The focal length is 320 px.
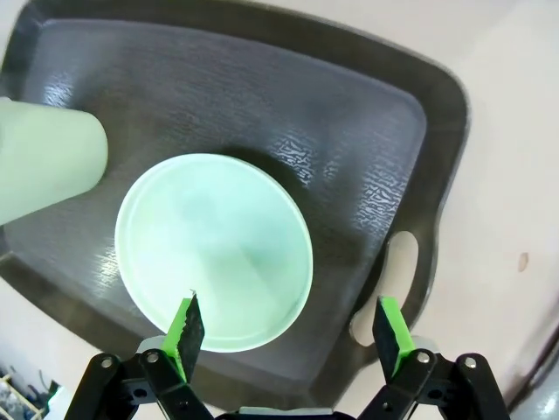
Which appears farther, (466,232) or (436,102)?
(466,232)

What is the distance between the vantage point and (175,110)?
0.203 meters

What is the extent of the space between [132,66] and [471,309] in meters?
0.316

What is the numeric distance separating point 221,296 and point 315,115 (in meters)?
0.126

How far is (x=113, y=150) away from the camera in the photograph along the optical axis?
0.216 m

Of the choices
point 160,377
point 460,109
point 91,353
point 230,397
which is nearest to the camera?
point 160,377

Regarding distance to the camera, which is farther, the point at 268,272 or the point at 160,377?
the point at 268,272

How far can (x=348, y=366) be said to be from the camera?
207 mm

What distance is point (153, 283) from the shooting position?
181 mm

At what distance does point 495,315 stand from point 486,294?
2.5 cm

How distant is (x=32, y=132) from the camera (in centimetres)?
13.0

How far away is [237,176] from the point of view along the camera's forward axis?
159 millimetres

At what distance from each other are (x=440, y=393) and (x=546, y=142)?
0.666 feet

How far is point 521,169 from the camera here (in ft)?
0.593

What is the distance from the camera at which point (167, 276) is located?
184mm

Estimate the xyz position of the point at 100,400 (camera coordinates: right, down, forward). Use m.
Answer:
(-0.054, 0.056, 0.074)

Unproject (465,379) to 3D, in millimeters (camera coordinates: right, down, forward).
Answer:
(59, 52, 80)

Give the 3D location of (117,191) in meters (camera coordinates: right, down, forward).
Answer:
(-0.126, -0.019, 0.223)

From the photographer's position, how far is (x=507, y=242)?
0.193 metres

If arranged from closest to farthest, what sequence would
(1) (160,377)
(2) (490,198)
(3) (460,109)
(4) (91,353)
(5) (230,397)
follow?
(1) (160,377) < (3) (460,109) < (2) (490,198) < (5) (230,397) < (4) (91,353)

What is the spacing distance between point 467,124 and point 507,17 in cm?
11.0

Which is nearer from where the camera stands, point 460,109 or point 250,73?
point 460,109

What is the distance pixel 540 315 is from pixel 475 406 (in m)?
0.213
